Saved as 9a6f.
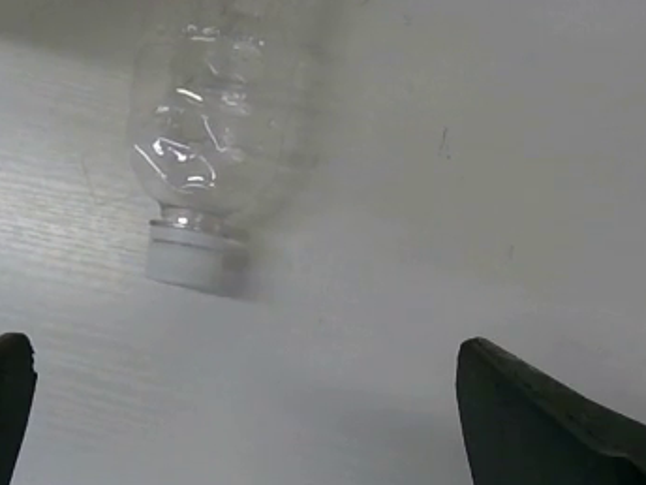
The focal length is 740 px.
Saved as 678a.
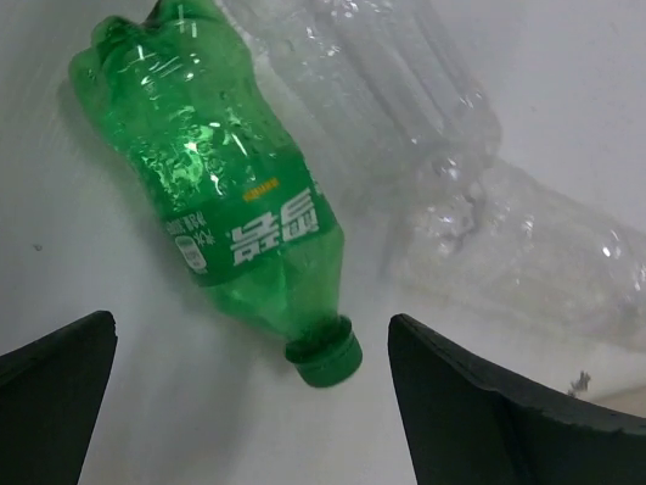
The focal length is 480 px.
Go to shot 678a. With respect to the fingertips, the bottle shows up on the left side of the frame.
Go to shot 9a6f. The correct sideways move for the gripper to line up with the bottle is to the left.
